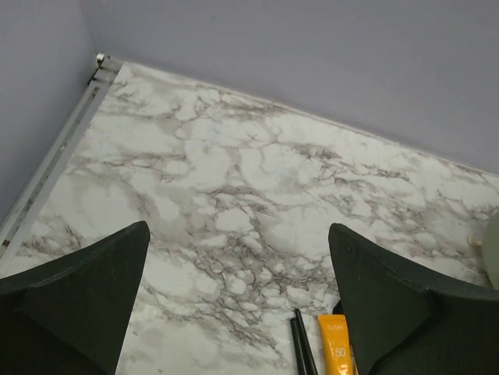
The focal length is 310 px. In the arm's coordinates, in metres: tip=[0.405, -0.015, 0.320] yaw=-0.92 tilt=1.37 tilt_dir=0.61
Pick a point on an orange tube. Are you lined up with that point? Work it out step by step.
Orange tube: at (335, 341)
Spot straight below the gripper: (193, 309)
Error right in the picture ≈ 0.193 m
Error up in the picture ≈ -0.037 m
Picture right, in the arm's axes = (cos(yaw), sin(yaw)) = (cos(-0.92), sin(-0.92)) = (0.606, -0.796)
Picture up, in the arm's axes = (-sin(yaw), cos(yaw)) = (0.796, 0.606)
Move = error right * picture right + error up * picture up = 0.193 * (0.606, -0.796) + (-0.037) * (0.796, 0.606) = (0.088, -0.176) m
Goal = tip + move = (0.405, -0.015) + (0.088, -0.176) = (0.493, -0.191) m
Length of the move = sqrt(0.088^2 + (-0.176)^2) = 0.197 m
Lined up (within 0.02 m)? 0.197 >= 0.02, so no
